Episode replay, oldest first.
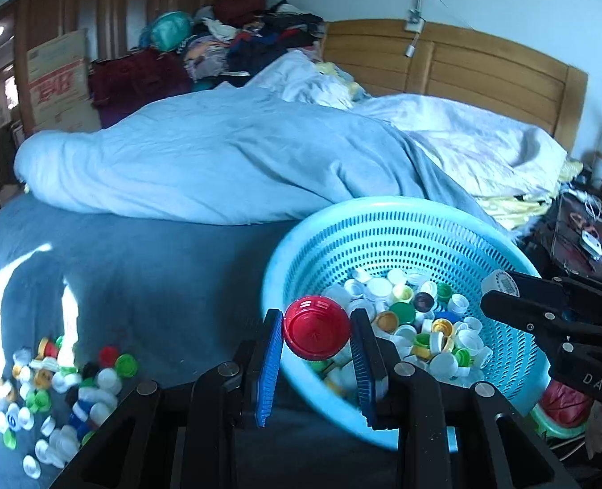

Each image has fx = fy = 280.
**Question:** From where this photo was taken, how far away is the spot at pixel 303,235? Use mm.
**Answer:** 341

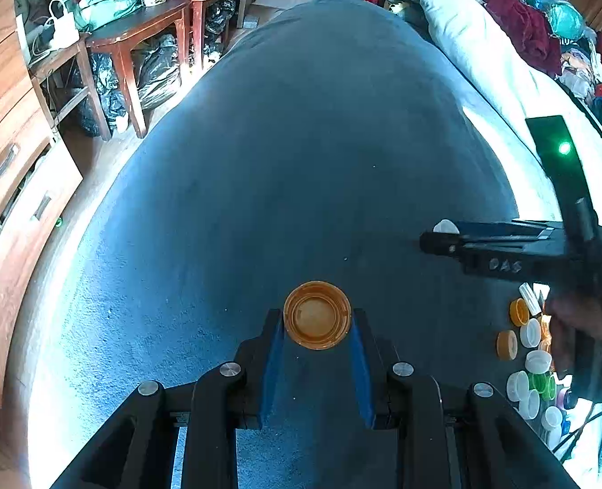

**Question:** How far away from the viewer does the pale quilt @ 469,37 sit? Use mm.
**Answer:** 442

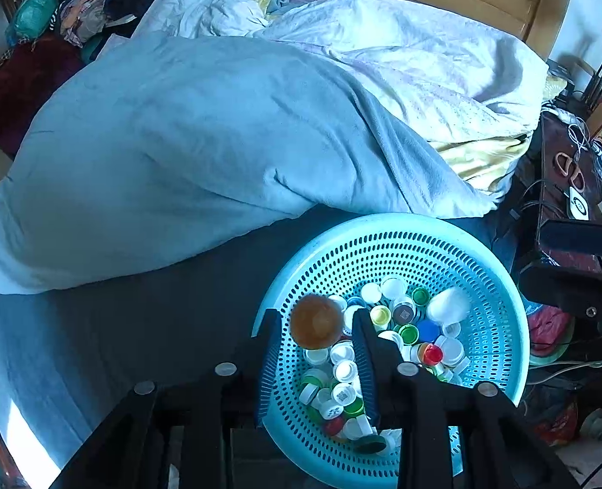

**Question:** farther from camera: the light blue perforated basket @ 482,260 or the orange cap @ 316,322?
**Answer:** light blue perforated basket

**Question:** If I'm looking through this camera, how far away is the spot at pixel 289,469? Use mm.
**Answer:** 301

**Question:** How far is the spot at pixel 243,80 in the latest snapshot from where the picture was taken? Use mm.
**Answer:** 441

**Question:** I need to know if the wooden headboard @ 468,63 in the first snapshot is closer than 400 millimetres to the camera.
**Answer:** No

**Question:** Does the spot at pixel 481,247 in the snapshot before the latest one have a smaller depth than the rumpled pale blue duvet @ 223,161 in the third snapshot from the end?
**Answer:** Yes

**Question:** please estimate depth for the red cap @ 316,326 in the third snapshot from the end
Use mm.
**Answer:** 115

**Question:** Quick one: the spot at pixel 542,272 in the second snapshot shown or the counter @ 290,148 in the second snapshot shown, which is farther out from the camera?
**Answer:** counter @ 290,148 in the second snapshot shown

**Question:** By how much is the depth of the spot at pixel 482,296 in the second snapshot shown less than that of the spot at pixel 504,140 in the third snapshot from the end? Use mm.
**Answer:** 374

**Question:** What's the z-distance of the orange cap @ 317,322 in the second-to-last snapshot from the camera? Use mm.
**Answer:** 113

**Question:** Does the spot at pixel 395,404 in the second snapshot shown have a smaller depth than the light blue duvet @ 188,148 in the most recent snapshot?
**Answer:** Yes

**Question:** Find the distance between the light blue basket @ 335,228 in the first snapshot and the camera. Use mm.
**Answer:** 378

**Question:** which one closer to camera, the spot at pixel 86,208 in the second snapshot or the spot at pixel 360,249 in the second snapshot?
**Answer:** spot at pixel 360,249 in the second snapshot

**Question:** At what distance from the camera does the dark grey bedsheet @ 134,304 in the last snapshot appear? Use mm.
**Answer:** 425

